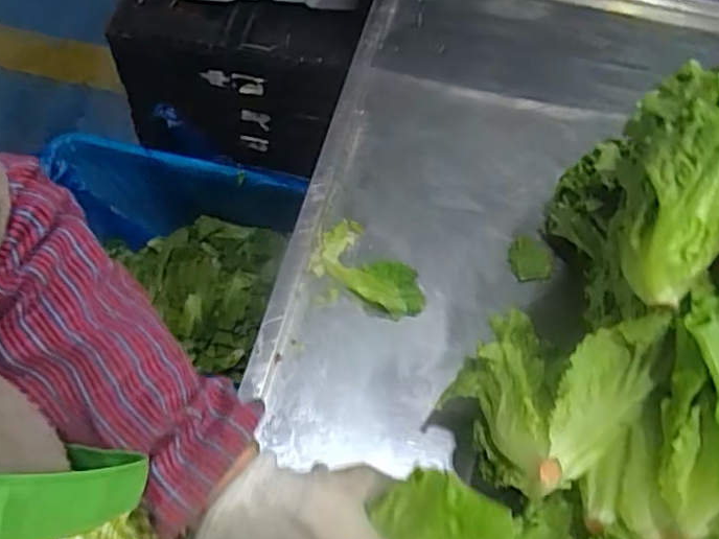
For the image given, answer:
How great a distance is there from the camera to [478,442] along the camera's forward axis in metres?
0.450

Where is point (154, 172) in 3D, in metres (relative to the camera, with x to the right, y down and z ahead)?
(-0.391, -0.184, 1.283)

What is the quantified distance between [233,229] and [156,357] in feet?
3.326

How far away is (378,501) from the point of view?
0.361 m

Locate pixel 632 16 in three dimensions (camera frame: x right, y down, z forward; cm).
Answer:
(33.6, -31.2, 82.1)

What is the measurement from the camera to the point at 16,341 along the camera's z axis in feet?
1.106

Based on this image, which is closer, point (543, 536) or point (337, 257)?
point (543, 536)

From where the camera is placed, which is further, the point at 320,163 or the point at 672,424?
the point at 320,163

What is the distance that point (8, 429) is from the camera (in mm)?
253

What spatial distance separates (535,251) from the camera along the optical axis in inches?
24.58

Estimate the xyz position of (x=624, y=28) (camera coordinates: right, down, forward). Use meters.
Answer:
(0.330, -0.300, 0.831)

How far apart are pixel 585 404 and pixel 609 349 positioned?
3.7cm

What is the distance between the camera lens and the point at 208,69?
3.484ft

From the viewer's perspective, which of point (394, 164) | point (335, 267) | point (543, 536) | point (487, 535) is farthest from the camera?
point (394, 164)

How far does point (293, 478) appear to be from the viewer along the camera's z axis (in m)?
0.354

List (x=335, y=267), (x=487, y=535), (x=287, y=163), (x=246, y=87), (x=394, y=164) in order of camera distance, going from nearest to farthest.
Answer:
(x=487, y=535) → (x=335, y=267) → (x=394, y=164) → (x=246, y=87) → (x=287, y=163)

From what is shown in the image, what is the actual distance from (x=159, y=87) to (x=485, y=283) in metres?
0.753

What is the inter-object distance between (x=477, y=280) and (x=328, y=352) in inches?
5.89

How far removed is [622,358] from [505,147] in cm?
33.3

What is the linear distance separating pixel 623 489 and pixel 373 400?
0.221m

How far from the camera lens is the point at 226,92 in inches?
43.46

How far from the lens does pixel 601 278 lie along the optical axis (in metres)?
0.510

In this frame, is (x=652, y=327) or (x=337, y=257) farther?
(x=337, y=257)
